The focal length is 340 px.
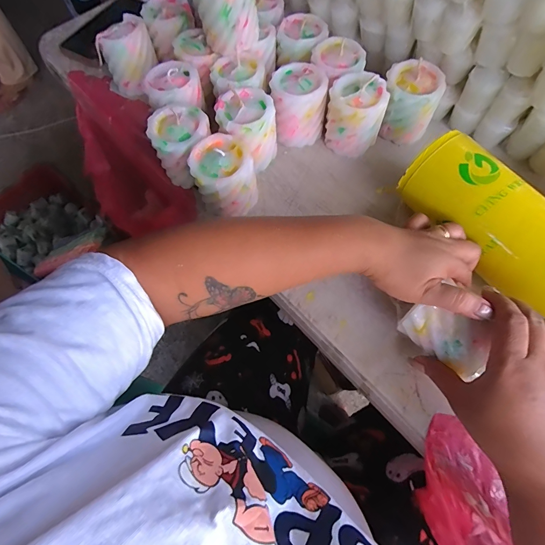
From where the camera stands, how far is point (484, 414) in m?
0.25

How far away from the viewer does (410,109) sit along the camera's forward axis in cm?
40.4

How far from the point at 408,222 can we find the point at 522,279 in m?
0.11

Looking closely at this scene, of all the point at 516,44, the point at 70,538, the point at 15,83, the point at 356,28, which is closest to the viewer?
the point at 70,538

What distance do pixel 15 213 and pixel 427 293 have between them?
1.20 meters

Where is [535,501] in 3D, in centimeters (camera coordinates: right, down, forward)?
(17.4, 15.2, 22.5)

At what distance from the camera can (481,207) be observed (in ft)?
1.04

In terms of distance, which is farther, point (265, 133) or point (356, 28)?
point (356, 28)

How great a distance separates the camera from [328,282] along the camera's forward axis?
374mm

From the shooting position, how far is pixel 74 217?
1.03 meters

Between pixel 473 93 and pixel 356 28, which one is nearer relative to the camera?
pixel 473 93

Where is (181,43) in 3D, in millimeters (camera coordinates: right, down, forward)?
(-118, -298, 443)

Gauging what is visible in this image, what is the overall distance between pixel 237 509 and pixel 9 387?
138 millimetres

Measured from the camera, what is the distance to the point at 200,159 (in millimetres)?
366

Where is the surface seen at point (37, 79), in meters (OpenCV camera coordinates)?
(-1.111, -0.913, 1.613)

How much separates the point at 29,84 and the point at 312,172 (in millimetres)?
1836

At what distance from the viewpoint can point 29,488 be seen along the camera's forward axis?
0.16 meters

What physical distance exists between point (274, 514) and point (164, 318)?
0.17 m

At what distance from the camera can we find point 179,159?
39.0cm

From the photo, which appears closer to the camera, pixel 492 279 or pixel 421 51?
pixel 492 279

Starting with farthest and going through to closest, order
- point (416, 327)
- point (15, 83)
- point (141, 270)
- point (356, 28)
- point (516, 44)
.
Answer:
point (15, 83) > point (356, 28) > point (516, 44) > point (416, 327) > point (141, 270)

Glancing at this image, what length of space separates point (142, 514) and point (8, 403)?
0.09 m

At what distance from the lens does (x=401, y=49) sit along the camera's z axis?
17.20 inches
